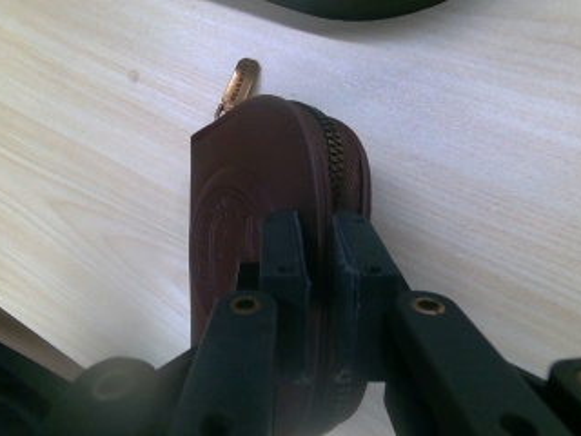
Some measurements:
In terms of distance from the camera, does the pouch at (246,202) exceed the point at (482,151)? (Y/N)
N
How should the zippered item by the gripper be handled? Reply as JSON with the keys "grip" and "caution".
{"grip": "Hold it across its sides with gentle, even pressure", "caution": "Avoid snagging the zipper or its pull, and don't squeeze hard in case there is something inside"}
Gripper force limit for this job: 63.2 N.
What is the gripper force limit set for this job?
63.2 N
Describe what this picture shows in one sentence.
A dark robot gripper is positioned around a dark brown zippered case with a metal zipper pull, on a light wood-grain surface.
